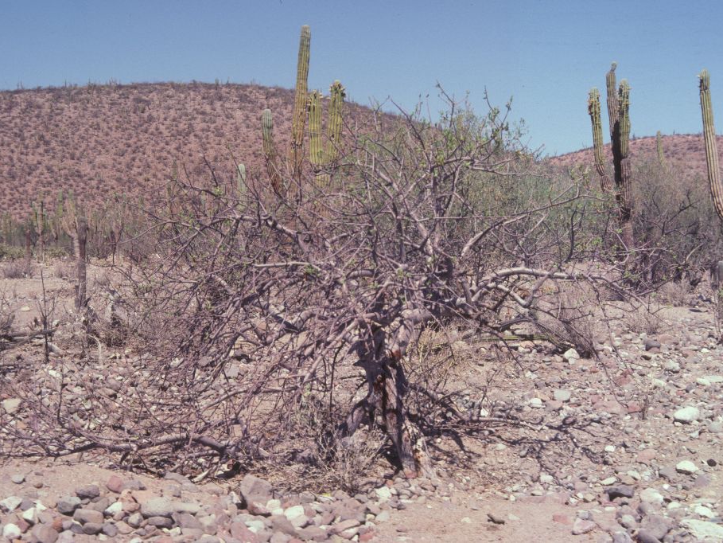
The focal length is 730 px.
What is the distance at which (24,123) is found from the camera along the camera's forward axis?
4589 centimetres

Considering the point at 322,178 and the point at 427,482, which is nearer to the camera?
the point at 427,482

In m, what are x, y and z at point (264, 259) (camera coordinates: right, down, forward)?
(-0.76, -0.09, 5.71)

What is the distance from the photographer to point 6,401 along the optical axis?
7373mm

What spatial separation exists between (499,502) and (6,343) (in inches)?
263

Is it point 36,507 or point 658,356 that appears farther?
point 658,356

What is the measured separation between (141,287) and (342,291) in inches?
68.4

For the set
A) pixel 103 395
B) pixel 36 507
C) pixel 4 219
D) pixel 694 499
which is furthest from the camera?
pixel 4 219

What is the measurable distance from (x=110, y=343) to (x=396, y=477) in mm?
5617

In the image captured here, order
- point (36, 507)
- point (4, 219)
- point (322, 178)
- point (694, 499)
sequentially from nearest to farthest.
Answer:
point (36, 507) → point (694, 499) → point (322, 178) → point (4, 219)

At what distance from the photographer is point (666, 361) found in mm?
8759

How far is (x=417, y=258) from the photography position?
221 inches

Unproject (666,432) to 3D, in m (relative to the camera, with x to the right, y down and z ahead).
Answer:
(2.71, 1.43, 6.47)

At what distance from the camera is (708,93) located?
13.9 meters

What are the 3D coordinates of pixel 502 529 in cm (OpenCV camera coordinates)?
(92, 168, 475)

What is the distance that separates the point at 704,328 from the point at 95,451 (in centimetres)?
849

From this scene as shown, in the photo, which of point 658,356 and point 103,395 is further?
point 658,356

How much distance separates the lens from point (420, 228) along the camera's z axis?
5.45 metres

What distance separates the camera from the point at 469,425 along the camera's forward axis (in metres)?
6.39

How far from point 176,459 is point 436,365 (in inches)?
100

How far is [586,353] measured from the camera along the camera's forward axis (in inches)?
353

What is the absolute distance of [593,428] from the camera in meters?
6.67

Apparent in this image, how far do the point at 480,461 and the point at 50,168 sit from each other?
133 ft
